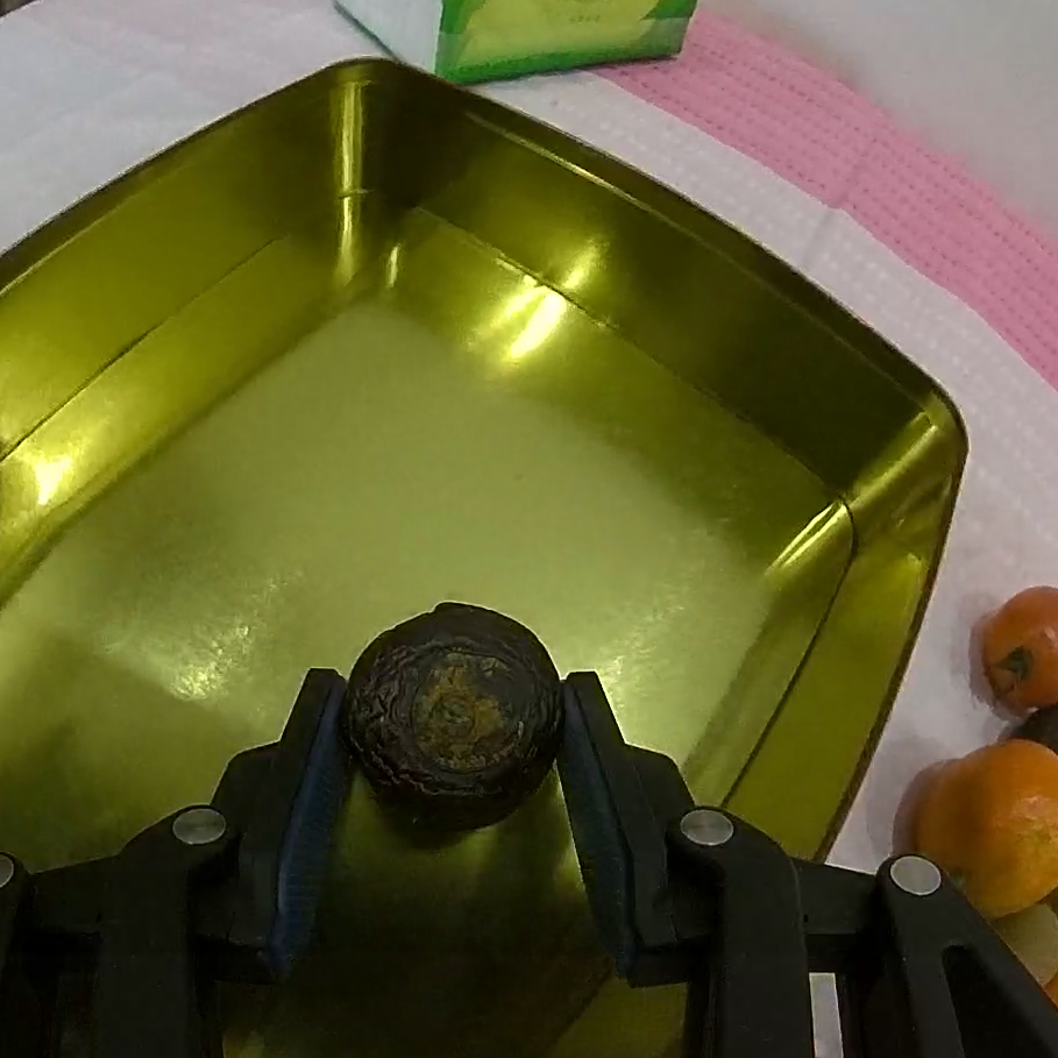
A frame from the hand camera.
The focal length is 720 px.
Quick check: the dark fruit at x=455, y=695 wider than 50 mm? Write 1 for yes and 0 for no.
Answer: 0
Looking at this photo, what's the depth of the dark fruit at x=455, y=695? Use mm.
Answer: approximately 111 mm
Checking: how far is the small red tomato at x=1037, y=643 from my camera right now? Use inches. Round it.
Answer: approximately 5 in
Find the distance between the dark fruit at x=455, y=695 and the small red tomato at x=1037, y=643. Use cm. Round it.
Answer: approximately 15 cm
